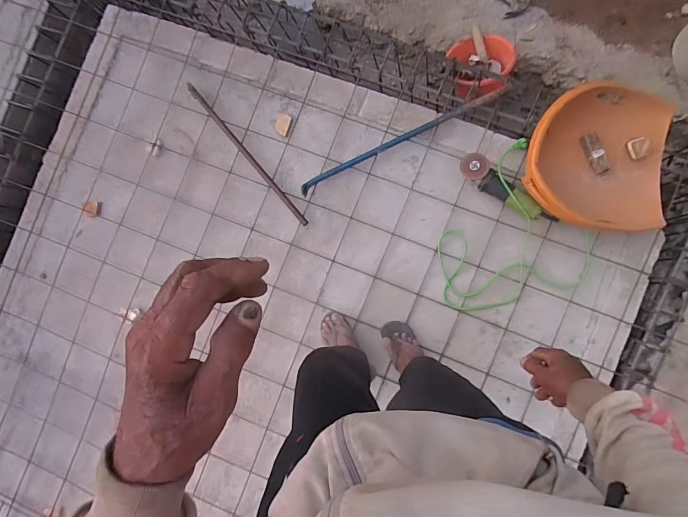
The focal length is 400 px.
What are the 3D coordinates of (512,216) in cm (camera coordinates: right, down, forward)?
(53.4, -13.2, 126.1)

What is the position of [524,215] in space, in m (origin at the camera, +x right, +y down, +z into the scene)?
(0.568, -0.136, 1.250)

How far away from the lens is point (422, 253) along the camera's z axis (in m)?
1.323

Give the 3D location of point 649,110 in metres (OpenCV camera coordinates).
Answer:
(0.900, -0.435, 1.169)

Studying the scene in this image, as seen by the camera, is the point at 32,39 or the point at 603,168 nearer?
the point at 603,168

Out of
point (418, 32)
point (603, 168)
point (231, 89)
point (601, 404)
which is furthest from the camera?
point (418, 32)

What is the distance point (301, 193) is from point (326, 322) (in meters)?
0.440

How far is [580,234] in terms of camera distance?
1.220m

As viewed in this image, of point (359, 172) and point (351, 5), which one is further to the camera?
point (351, 5)

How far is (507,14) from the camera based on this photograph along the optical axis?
1573 millimetres

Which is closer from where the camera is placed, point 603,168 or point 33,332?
point 603,168

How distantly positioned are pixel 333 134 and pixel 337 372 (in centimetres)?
86.1

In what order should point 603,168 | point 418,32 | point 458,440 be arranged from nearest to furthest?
point 458,440 → point 603,168 → point 418,32

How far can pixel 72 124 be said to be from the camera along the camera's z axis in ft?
4.911

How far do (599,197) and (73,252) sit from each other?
1.829 m

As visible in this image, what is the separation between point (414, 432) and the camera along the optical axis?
0.397 meters

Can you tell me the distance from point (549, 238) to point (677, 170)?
0.579 m

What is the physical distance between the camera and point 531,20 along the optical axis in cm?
157.6

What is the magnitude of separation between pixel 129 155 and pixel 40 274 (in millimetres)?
547

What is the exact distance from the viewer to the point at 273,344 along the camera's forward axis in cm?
133.6

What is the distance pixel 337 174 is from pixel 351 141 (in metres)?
0.125

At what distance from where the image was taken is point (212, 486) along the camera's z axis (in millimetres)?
1350

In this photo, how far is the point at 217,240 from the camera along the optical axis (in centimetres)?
138.8
